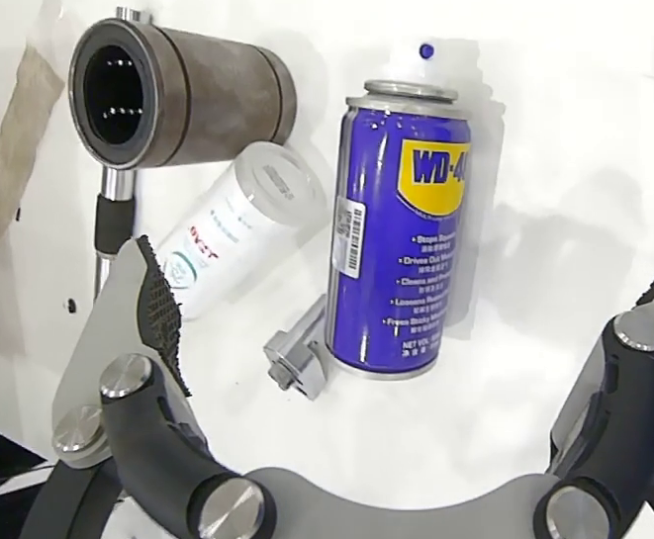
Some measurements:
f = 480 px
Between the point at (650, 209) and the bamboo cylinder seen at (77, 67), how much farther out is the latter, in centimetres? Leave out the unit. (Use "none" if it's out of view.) none
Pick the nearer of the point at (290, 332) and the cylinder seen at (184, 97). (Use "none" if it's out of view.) cylinder seen at (184, 97)
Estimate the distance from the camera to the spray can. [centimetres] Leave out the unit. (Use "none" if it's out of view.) 15.1
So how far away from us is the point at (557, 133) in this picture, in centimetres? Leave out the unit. 14.8
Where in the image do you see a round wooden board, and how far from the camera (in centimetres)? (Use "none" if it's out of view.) none
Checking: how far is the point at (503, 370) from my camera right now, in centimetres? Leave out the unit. 18.6
